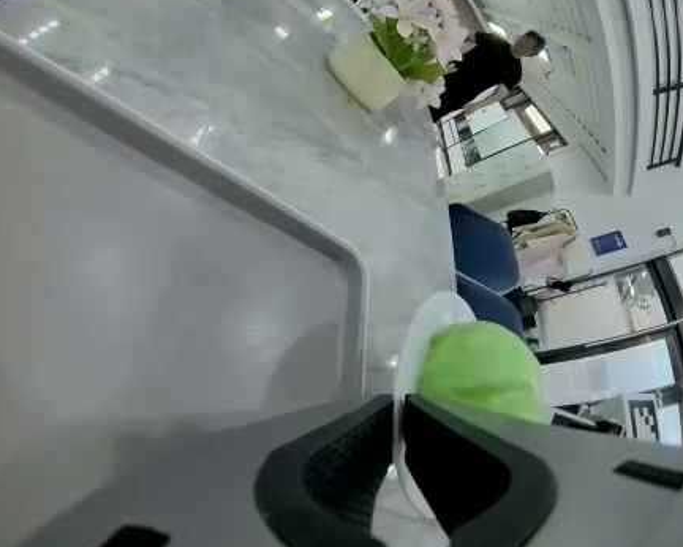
Depth to the cabbage @ x=478, y=367, please. Use metres. Tell me briefly. Around 0.11 m.
Next: pixel x=524, y=174 or pixel x=452, y=212, which is closer to the camera? Tell me briefly. pixel x=452, y=212
Compute the depth of pixel x=593, y=195 in camera coordinates. Use metres. Tell me briefly. Estimated at 2.12 m.
Which is farther away in this picture, pixel x=388, y=90 or pixel x=498, y=203? Tell me briefly. That's pixel x=498, y=203.
Pixel x=524, y=222 — depth, in metres? Tell me briefly. It's about 2.53 m away.
how far between pixel x=524, y=174 and the cabbage @ x=478, y=367
Use metres. Tell me briefly. Just about 4.03 m.
